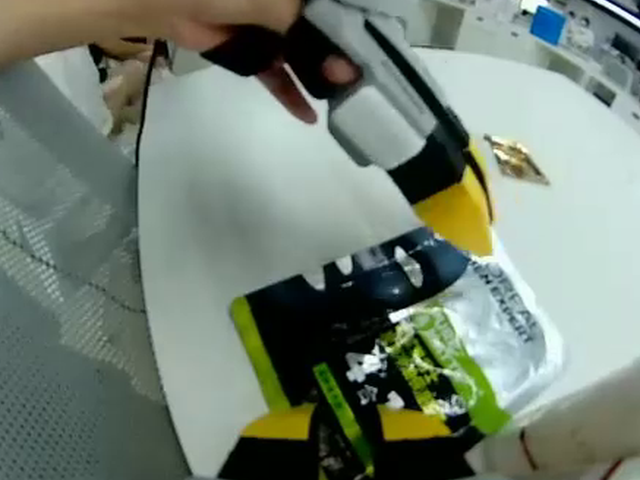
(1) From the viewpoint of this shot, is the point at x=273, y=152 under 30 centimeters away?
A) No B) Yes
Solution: B) Yes
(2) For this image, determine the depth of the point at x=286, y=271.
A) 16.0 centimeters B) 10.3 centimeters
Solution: A) 16.0 centimeters
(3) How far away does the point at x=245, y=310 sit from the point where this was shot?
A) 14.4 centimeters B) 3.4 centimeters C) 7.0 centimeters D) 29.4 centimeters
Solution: A) 14.4 centimeters
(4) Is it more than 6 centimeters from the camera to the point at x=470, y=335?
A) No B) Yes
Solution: B) Yes
